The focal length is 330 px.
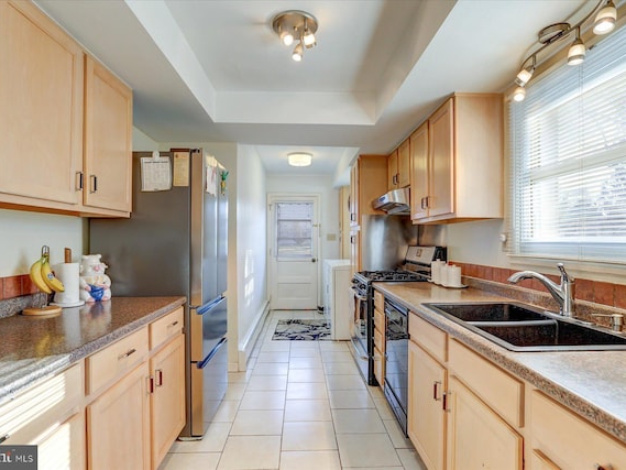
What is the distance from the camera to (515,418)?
3.29ft

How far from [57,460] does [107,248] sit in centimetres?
128

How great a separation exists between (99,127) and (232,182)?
1506 millimetres

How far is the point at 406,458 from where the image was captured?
1.90 meters

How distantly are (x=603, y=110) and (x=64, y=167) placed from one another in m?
2.34

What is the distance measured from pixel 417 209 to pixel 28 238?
249cm

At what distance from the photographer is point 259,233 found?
16.2ft

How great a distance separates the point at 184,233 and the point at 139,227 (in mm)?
280

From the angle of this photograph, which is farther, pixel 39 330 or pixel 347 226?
pixel 347 226

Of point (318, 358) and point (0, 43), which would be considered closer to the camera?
point (0, 43)

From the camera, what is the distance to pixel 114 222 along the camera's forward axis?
204 cm

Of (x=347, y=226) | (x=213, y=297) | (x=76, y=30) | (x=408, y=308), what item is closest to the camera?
(x=76, y=30)

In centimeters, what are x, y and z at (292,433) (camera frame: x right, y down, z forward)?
(-14, 129, 215)

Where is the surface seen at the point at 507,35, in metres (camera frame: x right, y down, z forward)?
(0.87, -0.89, 1.48)

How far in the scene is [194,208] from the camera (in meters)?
2.07

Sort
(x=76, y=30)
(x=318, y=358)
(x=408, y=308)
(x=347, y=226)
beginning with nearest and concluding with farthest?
(x=76, y=30) → (x=408, y=308) → (x=318, y=358) → (x=347, y=226)

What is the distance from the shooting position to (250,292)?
4.04 meters

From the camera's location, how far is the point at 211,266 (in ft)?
7.51

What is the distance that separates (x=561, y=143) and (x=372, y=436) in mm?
2009

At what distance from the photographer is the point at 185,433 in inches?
81.8

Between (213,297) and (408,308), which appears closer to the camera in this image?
(408,308)

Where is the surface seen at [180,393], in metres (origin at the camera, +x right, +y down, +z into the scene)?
(-0.80, 0.97, 2.01)

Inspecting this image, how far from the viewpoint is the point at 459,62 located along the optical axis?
5.55ft
